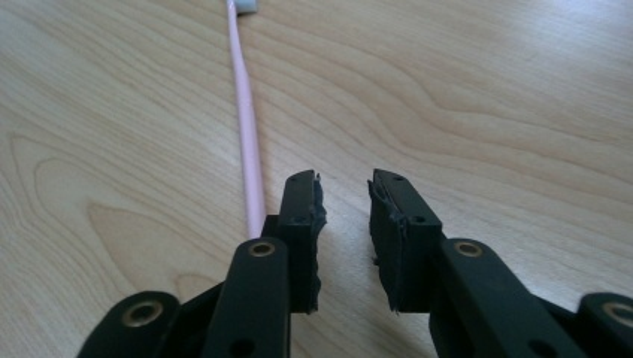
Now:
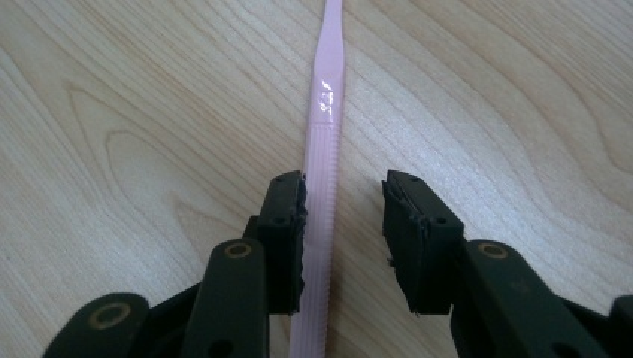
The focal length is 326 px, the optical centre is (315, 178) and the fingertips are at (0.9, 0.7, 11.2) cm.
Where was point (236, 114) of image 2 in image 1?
[147, 129]
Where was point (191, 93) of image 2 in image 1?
[112, 122]
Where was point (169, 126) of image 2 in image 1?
[91, 147]
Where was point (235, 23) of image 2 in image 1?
[150, 73]
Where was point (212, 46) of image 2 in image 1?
[131, 90]
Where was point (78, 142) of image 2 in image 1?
[10, 174]
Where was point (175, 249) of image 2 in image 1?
[82, 243]
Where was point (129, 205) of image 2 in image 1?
[45, 214]
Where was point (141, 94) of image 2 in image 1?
[71, 130]
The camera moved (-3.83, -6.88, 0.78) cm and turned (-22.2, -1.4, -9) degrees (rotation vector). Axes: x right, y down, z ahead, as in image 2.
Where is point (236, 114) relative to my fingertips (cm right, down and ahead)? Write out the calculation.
Same point in image 1: (147, 129)
Lens distortion: small
Without the rotation = (147, 129) rotated by (22.2, 1.4, 9) degrees = (152, -45)
Disparity in y = -45 - 114 = -159 px
Pixels from centre = -45 - 178 = -223 px
Depth = (focal length × move down - pixels from centre × move ahead) / disparity = (326 × (-6.88) - (-223) × 0.78) / (-159) = (-2242.88 - (-173.94)) / (-159) = -2068.94 / (-159) = 13.0 cm
Right of the camera = (x - centre x) × depth / focal length = (236 - 315) × 13.0 / 326 = -3.2 cm
Down from the camera = (y - centre y) × depth / focal length = (114 - 178) × 13.0 / 326 = -2.6 cm
Offset = (right, down, depth) - fingertips = (-3.2, -2.6, 13.0) - (0.9, 0.7, 11.2) = (-4.1, -3.3, 1.8) cm
Would the fingertips close on that exact spot? no
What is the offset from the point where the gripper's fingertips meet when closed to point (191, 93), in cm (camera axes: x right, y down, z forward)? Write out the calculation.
Same point in image 1: (112, 122)
Lens distortion: small
Without the rotation = (112, 122) rotated by (22.2, 1.4, 9) degrees = (111, -61)
Disparity in y = -61 - 93 = -154 px
Pixels from centre = -61 - 178 = -239 px
Depth = (focal length × move down - pixels from centre × move ahead) / disparity = (326 × (-6.88) - (-239) × 0.78) / (-154) = (-2242.88 - (-186.42)) / (-154) = -2056.46 / (-154) = 13.4 cm
Right of the camera = (x - centre x) × depth / focal length = (191 - 315) × 13.4 / 326 = -5.1 cm
Down from the camera = (y - centre y) × depth / focal length = (93 - 178) × 13.4 / 326 = -3.5 cm
Offset = (right, down, depth) - fingertips = (-5.1, -3.5, 13.4) - (0.9, 0.7, 11.2) = (-6.0, -4.2, 2.2) cm
Would the fingertips close on that exact spot? no
